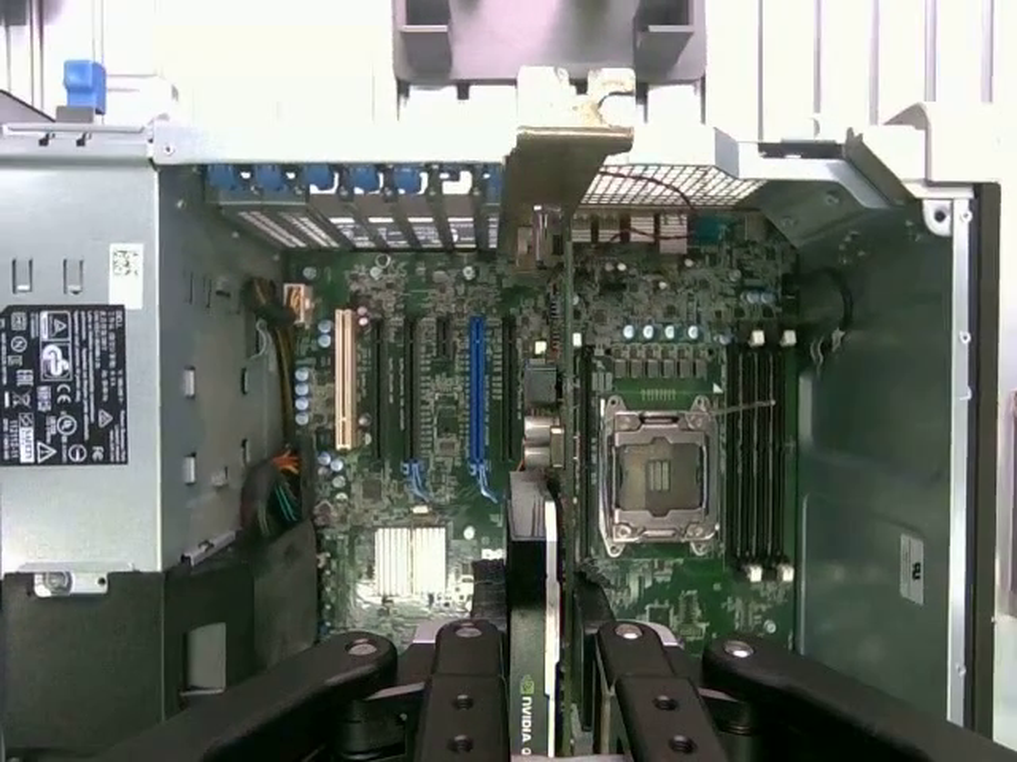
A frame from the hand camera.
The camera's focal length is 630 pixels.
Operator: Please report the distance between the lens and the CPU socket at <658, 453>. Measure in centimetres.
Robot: 39.8 cm.
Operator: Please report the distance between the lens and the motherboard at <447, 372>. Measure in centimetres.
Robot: 39.7 cm.
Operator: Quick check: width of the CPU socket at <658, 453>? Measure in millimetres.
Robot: 77 mm.
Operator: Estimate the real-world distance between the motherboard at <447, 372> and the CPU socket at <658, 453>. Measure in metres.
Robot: 0.144 m.
